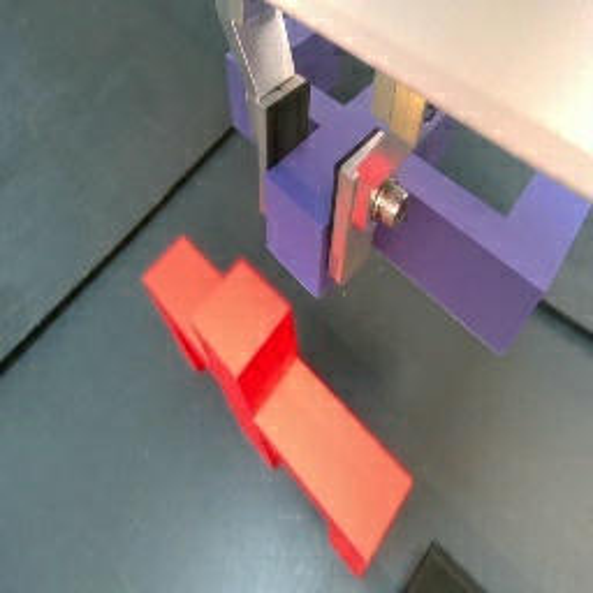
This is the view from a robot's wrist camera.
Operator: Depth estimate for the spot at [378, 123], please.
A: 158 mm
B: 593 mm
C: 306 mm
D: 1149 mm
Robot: A
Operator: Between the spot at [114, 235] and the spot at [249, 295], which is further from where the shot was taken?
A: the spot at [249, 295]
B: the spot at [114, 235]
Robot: B
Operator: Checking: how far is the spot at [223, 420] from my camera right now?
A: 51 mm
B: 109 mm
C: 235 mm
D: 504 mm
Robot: C
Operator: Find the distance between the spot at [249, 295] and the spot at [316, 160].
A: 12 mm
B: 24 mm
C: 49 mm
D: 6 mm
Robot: C
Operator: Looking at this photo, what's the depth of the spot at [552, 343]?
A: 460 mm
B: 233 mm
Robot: B
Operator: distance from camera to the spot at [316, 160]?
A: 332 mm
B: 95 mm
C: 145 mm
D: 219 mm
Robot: C
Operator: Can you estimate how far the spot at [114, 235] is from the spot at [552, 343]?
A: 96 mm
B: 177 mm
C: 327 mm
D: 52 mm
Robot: C
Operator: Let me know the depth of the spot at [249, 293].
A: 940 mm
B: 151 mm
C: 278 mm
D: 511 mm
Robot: B
